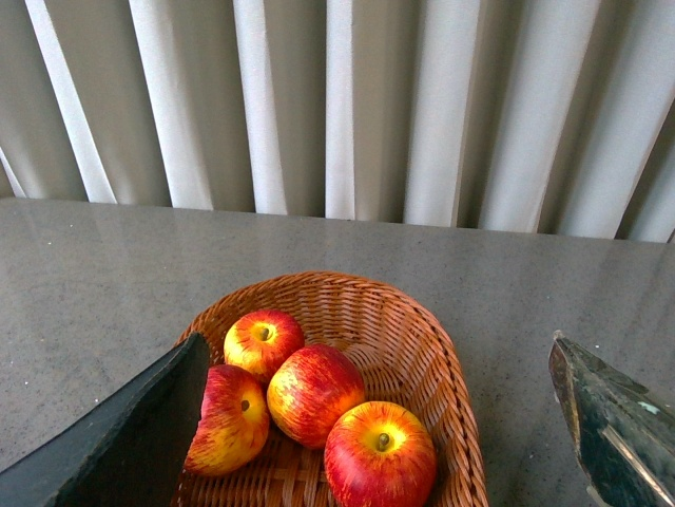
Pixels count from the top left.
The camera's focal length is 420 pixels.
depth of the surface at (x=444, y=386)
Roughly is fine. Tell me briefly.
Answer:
Depth: 32 cm.
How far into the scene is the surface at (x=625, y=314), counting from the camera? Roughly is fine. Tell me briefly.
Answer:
51 cm.
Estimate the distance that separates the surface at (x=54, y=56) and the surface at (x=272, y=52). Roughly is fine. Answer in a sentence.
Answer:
I'd say 32 cm.
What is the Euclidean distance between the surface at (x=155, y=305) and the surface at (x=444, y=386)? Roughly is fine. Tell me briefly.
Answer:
About 36 cm apart.
